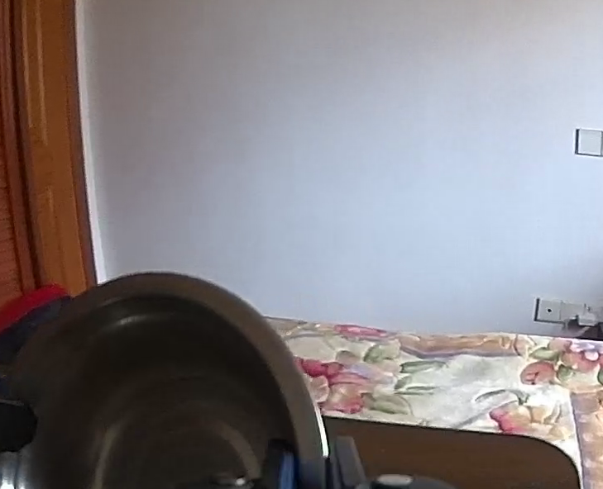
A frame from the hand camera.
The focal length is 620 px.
The point at (381,206) appears at a camera distance of 2.27 metres.
Judging by eye, the point at (123,141) is 2.58 metres from the camera.
The range from the camera to the point at (446,231) is 2.20 metres.
Measured from the camera, the point at (480,316) is 2.23 metres away.
The distance of the point at (410,419) from the point at (315,274) is about 1.35 metres.
Given the point at (134,69) and the point at (410,419), the farther one from the lens is the point at (134,69).
